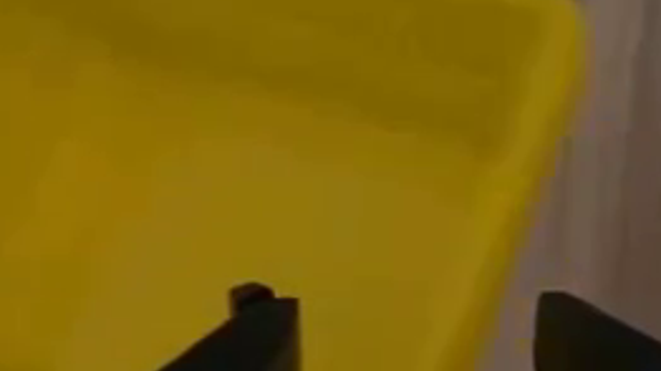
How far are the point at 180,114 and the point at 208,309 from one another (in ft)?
0.20

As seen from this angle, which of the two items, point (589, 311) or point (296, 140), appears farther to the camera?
point (296, 140)

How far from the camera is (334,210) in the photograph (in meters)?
0.22

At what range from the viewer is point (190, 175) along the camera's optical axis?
0.24 m

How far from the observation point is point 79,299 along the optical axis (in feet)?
0.76

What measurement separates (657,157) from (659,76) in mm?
43

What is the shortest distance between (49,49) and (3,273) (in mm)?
67

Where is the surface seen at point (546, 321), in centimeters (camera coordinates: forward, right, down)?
(10.4, 2.8, 1.8)

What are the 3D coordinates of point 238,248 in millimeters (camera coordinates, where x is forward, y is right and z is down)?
(224, -25, 17)

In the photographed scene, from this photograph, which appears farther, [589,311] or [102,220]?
[102,220]

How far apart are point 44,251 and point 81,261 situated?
0.043ft

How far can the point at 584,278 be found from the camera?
1.145 feet

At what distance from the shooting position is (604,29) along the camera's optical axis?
399mm

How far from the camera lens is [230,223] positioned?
228mm

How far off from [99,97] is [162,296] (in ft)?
0.22

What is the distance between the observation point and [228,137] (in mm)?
237

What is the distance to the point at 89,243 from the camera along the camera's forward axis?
23.8 cm

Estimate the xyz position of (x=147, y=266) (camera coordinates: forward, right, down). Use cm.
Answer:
(23.0, -5.1, 2.3)

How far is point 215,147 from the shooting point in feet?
0.78

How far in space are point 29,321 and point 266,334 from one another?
16.5 cm
